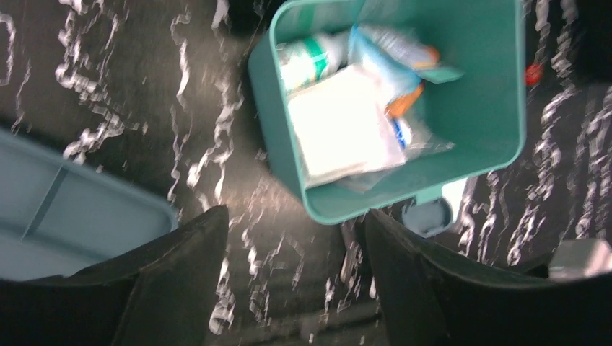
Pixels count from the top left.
Lining my fingers up with the small bottle seen at (310, 58) takes a sideways move of 1.2 centimetres to the right.
The axial distance from the jaws to the small bottle seen at (310, 58) is 18.5 centimetres.
The lateral move that lines the hand up with the white gauze packet seen at (343, 122) is 4.1 centimetres to the right.
Projected onto the approach axis, the distance from the fingertips to the white gauze packet seen at (343, 122) comes to 13.8 centimetres.
